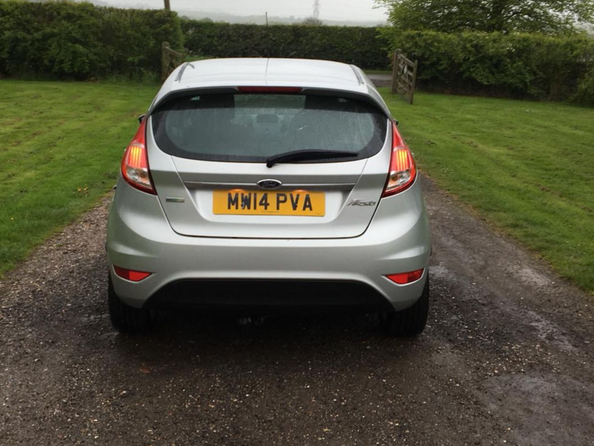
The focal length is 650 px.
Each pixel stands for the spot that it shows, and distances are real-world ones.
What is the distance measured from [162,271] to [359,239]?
1092 mm

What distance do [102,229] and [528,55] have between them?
19103 millimetres

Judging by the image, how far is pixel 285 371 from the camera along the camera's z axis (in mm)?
3816

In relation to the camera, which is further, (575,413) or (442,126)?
(442,126)

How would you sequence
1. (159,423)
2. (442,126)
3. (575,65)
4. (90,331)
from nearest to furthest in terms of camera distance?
(159,423)
(90,331)
(442,126)
(575,65)

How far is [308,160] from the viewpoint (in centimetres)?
358

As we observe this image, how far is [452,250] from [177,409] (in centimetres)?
366

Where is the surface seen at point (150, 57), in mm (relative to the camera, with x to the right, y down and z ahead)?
(-5072, -5738, 22250)

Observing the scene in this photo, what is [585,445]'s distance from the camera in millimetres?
3191

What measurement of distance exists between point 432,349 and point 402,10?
3551cm

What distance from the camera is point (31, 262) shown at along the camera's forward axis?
18.2 feet

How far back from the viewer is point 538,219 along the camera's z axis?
7.33 meters

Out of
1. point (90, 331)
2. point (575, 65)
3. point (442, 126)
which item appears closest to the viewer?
point (90, 331)

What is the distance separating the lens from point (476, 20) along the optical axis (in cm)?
3567

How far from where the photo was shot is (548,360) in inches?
161

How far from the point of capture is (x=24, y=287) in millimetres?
5003

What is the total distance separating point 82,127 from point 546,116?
12255mm

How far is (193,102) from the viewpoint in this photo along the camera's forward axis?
3.79 metres

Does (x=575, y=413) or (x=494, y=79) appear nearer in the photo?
(x=575, y=413)

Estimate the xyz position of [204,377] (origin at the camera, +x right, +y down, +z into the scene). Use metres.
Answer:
(-0.53, 0.88, 3.70)

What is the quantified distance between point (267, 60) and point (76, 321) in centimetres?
227

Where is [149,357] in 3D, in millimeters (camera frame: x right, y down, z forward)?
(-900, 818, 3926)

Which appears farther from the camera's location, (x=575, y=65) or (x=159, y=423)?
(x=575, y=65)
